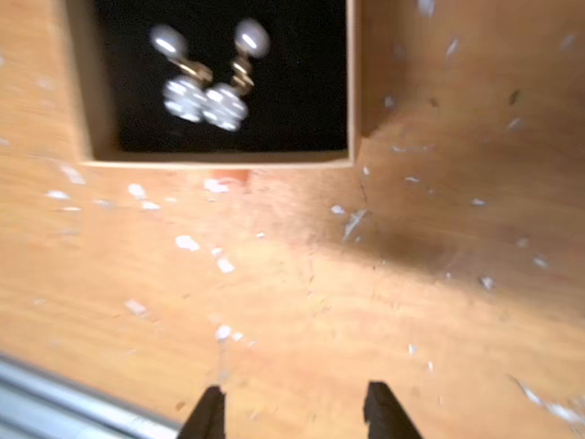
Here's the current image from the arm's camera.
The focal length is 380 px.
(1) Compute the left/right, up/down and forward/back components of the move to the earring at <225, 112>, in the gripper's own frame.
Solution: left by 2.3 centimetres, then up by 5.6 centimetres, then forward by 5.2 centimetres
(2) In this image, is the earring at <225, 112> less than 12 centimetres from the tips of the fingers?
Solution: yes
